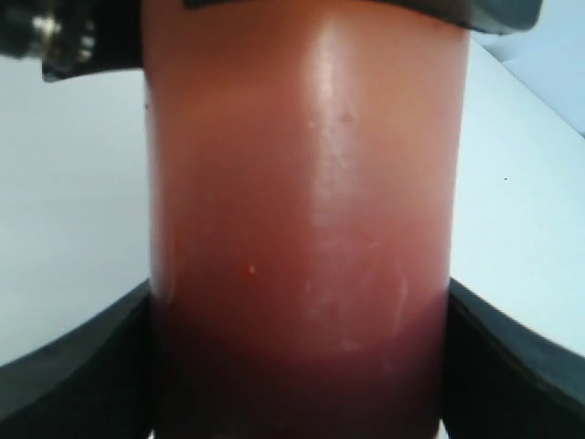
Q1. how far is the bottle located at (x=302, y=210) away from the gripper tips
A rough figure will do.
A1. 0.06 metres.

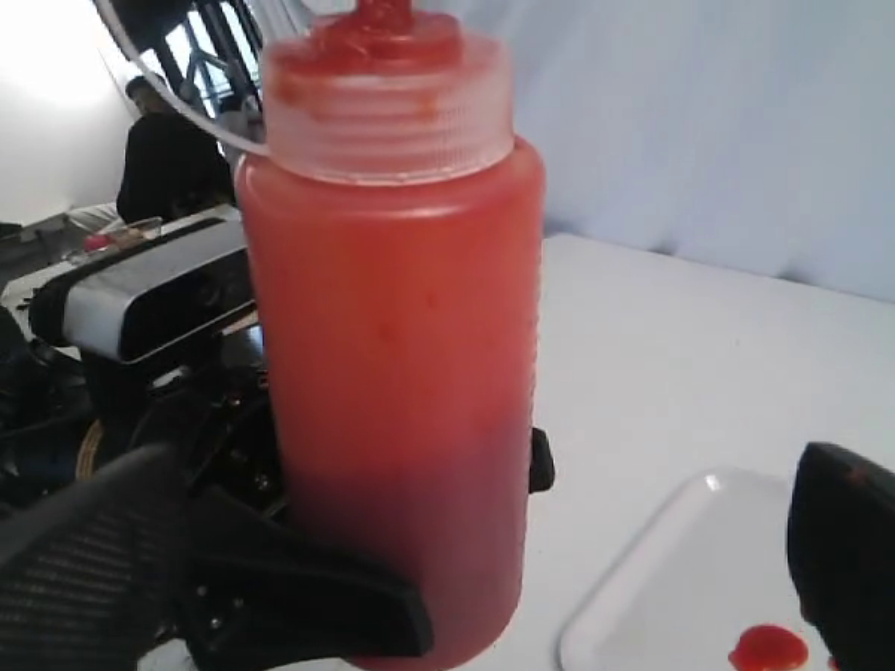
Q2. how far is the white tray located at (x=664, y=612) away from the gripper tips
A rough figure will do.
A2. 0.36 metres.

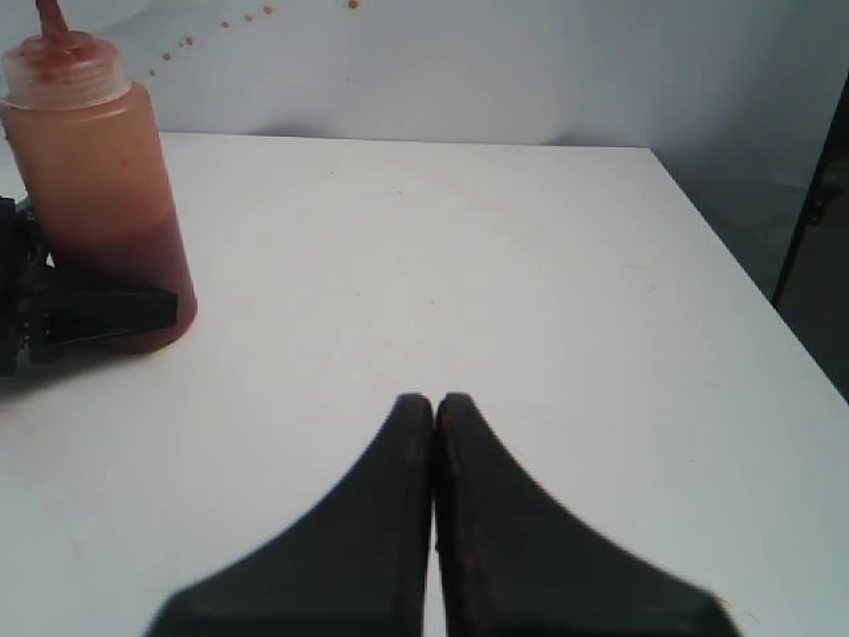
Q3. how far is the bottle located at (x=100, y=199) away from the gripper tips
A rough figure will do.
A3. 0.31 metres.

